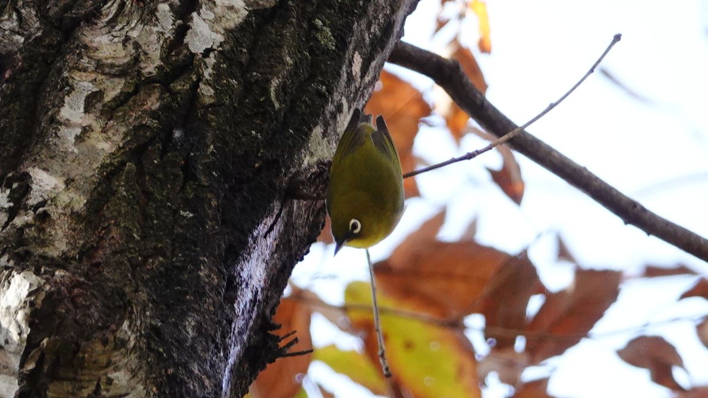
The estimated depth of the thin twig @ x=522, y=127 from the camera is 65.1 cm.
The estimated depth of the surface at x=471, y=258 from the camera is 75.1 cm.
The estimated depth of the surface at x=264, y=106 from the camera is 55.7 cm.
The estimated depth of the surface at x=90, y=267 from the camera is 48.3 cm.
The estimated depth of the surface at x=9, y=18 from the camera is 55.3 cm.
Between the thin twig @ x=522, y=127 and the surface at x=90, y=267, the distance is 30.9 cm.
